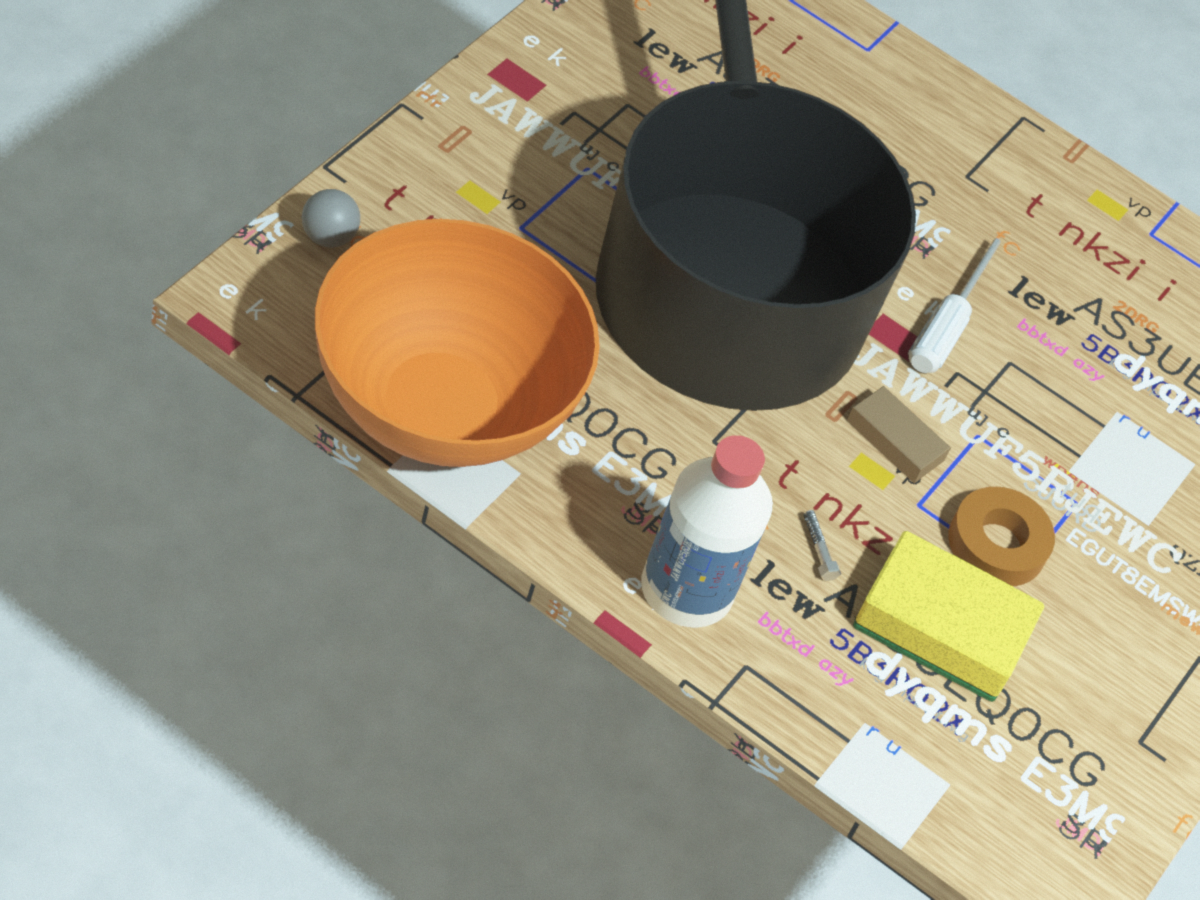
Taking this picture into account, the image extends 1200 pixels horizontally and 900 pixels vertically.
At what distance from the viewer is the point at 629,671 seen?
161.6 centimetres

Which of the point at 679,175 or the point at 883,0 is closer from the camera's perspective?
the point at 679,175

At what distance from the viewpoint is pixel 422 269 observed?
5.558 ft

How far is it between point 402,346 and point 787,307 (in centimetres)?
26.0

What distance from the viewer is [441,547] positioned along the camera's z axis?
7.703 feet

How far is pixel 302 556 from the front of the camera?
2.313 meters

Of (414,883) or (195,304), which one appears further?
(414,883)

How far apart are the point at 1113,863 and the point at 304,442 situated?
3.414ft

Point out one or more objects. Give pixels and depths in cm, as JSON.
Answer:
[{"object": "bottle", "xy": [708, 535], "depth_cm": 153.8}]

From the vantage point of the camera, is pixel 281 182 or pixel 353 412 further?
pixel 281 182

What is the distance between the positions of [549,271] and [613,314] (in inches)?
2.93

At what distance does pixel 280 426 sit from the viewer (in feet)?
7.852

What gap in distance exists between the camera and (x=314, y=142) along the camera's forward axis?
2.611 metres

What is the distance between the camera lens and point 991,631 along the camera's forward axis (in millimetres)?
1618

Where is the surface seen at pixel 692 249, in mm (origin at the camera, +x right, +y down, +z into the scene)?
(65, -142, 1801)

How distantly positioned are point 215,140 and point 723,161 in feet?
3.013

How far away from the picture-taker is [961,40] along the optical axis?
2.889 metres

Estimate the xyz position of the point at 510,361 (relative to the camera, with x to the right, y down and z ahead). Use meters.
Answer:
(-0.060, -0.059, 1.702)
